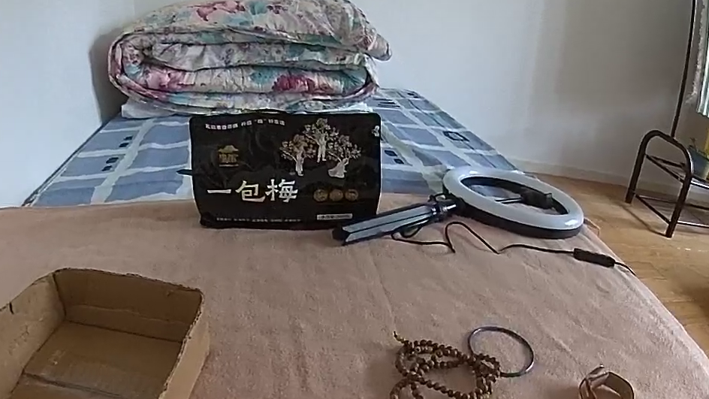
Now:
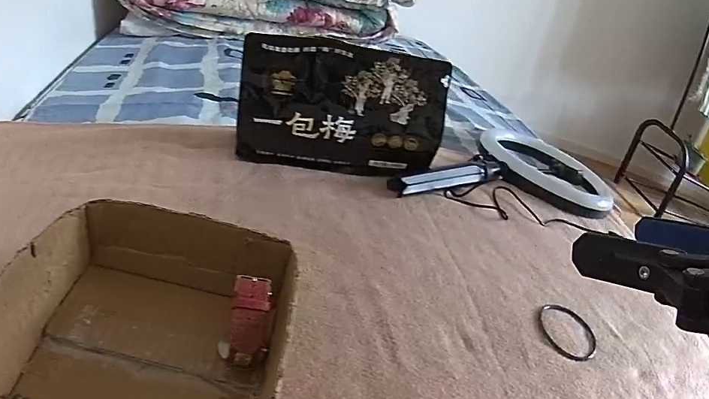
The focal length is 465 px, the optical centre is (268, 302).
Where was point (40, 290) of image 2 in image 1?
[20, 339]
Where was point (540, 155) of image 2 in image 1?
[510, 185]
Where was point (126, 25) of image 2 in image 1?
[127, 109]
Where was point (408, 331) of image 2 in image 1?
[322, 361]
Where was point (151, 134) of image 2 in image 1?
[130, 212]
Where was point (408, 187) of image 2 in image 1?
[351, 234]
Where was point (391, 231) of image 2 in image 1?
[328, 275]
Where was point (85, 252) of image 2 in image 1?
[59, 311]
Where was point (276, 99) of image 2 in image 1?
[224, 171]
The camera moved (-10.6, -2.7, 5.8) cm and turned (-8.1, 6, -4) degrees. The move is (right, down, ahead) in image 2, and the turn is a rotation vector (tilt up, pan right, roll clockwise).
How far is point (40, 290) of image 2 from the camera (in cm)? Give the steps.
Same point in image 1: (20, 339)
Lens distortion: too large to triangulate
Depth by eye ~ 29.2 cm
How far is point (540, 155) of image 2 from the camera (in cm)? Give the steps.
Same point in image 1: (510, 185)
Lens distortion: too large to triangulate
Depth by eye ~ 71.7 cm
